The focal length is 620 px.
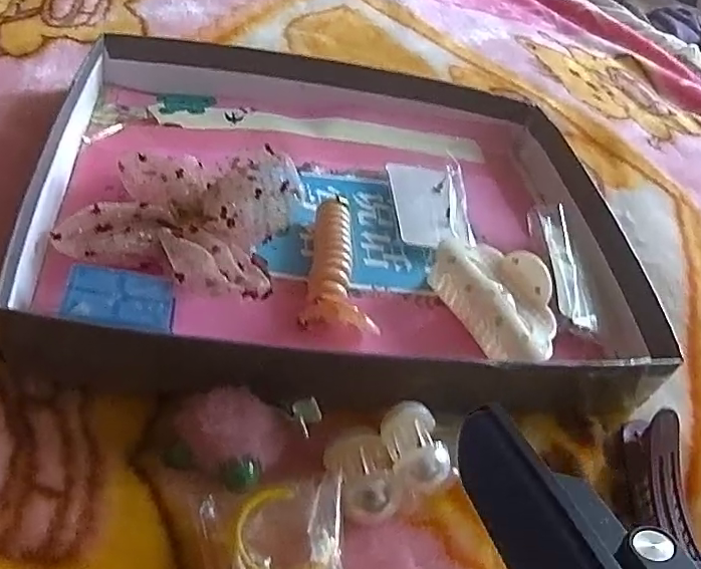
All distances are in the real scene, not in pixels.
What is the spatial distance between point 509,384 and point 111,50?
0.971 ft

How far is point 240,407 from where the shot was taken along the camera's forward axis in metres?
0.21

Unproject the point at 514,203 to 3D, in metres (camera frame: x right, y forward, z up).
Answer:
(0.107, 0.389, 0.050)

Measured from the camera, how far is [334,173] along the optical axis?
1.162ft

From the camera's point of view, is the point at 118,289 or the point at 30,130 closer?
the point at 118,289

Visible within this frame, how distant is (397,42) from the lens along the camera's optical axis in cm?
52.0

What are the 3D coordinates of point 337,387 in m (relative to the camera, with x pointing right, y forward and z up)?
(-0.004, 0.229, -0.038)

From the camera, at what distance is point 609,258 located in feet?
1.11

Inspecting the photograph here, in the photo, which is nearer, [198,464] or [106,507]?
[106,507]

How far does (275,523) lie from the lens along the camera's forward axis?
19.6 centimetres

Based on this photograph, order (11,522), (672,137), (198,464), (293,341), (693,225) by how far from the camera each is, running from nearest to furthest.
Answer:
(11,522) < (198,464) < (293,341) < (693,225) < (672,137)

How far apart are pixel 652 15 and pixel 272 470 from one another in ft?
5.21

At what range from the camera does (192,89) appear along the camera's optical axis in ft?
1.22

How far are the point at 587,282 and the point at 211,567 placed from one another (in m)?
0.24

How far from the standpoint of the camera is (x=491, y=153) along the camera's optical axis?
423 mm

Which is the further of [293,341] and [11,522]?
[293,341]

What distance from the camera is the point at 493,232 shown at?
1.170 feet

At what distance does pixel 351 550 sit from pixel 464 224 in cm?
19.4

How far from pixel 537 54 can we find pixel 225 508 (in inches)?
22.31

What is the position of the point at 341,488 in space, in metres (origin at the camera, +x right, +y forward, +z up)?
(-0.001, 0.208, -0.070)

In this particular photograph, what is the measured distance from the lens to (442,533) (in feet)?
0.73

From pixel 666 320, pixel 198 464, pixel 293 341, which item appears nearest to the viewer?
pixel 198 464

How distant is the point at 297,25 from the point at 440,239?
271mm
